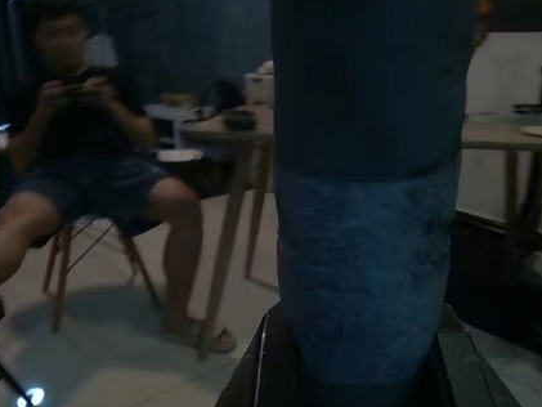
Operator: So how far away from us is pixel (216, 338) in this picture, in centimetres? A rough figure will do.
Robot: 152 cm from the camera.
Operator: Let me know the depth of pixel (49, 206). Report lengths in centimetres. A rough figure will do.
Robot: The depth is 143 cm.
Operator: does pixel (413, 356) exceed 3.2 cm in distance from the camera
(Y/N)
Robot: Y
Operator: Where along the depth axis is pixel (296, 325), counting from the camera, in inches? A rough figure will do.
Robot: 3 in or so.
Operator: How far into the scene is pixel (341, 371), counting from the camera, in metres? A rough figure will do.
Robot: Approximately 0.07 m.
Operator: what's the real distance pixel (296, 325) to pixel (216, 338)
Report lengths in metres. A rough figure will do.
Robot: Just about 1.50 m.
